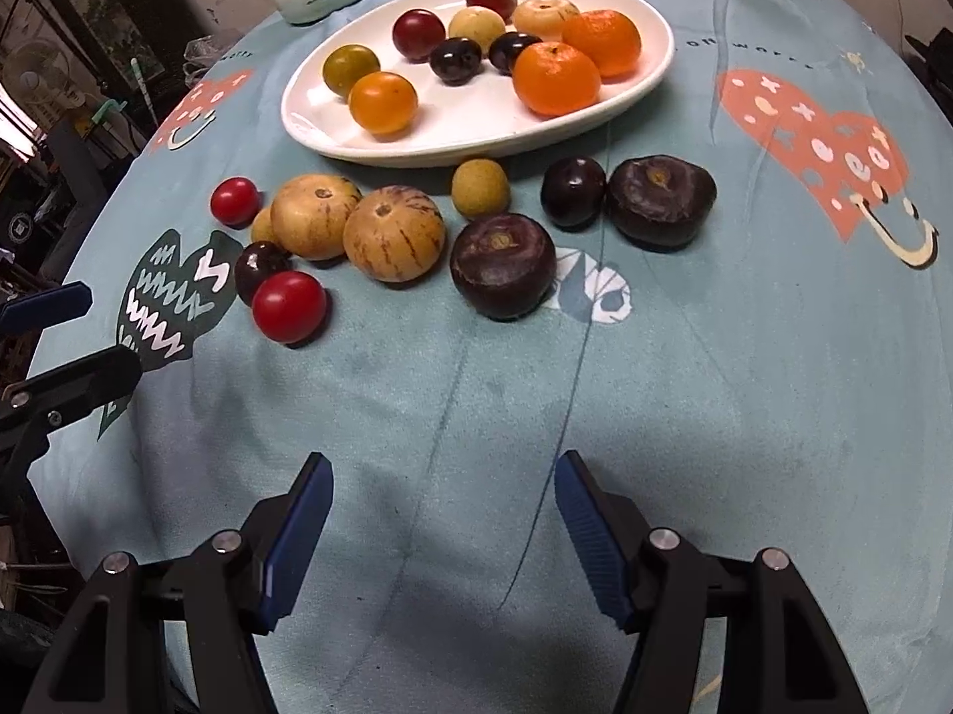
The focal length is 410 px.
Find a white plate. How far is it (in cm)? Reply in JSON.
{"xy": [479, 118], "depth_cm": 19.7}
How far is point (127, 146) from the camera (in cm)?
165.2
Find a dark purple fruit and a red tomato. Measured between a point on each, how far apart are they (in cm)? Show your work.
Dark purple fruit: at (502, 266), depth ≈ 14.2 cm
Red tomato: at (290, 302), depth ≈ 16.0 cm
Difference across the image ≈ 8.4 cm
Depth difference = 16.0 − 14.2 = 1.8 cm
Total distance = √(difference across the image² + depth difference²) = √(8.4² + 1.8²) = 8.6 cm
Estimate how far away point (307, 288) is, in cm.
16.4
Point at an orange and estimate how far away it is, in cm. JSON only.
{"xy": [553, 79], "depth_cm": 15.8}
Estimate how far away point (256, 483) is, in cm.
15.4
